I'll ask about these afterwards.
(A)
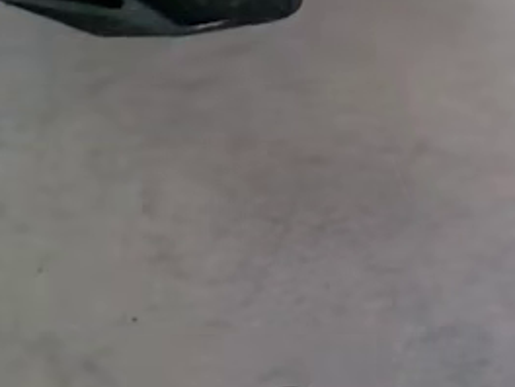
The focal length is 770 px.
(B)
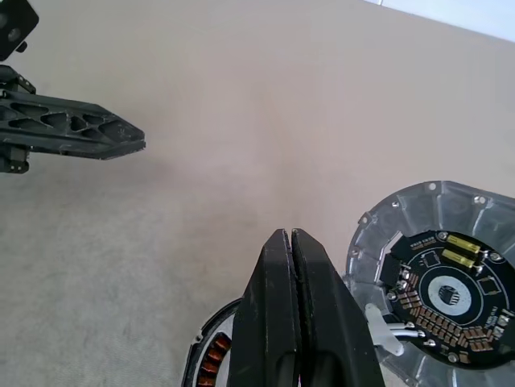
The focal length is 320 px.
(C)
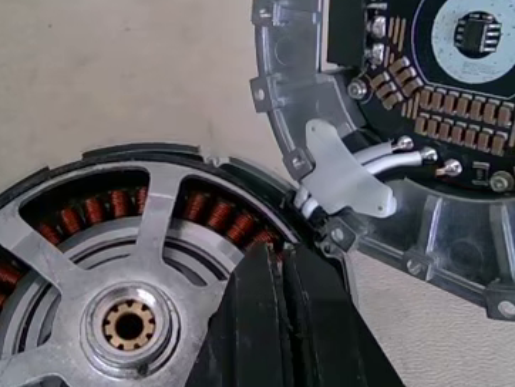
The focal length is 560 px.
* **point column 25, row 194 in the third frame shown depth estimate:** 11.4 cm.
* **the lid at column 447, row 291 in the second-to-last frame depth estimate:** 12.1 cm.
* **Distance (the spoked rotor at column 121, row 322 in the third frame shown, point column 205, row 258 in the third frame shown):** 2.2 cm.
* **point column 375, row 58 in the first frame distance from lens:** 20.2 cm.
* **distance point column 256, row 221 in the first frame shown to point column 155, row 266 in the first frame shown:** 2.4 cm.
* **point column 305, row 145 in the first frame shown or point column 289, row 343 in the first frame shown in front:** Point column 289, row 343 in the first frame shown.
